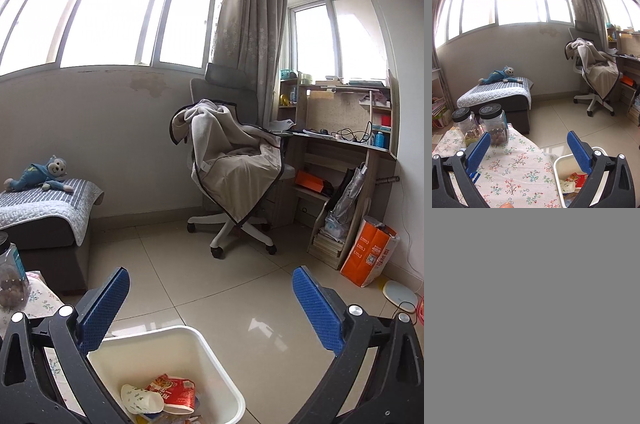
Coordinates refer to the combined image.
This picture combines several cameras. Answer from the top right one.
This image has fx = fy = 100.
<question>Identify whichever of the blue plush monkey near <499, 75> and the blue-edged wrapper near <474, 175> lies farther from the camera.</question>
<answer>blue plush monkey</answer>
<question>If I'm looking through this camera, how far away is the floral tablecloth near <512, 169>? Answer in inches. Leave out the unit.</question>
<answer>10.7</answer>
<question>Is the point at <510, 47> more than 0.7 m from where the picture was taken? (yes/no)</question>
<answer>yes</answer>
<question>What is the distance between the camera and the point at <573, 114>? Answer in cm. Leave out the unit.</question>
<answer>99.8</answer>
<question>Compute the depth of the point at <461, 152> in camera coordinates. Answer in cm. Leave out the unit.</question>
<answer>5.9</answer>
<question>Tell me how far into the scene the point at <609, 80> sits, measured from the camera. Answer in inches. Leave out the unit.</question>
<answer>26.0</answer>
